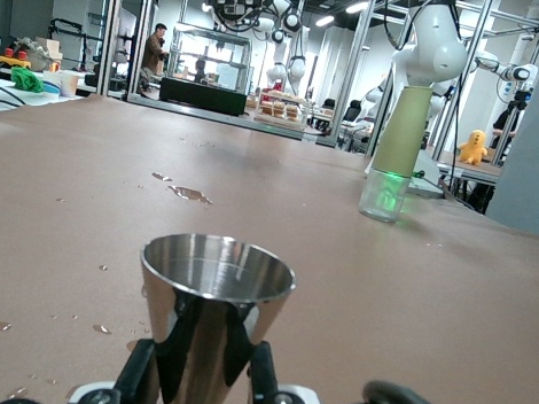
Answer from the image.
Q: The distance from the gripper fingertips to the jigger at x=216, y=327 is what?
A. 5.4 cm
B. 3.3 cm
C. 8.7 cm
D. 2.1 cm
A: A. 5.4 cm
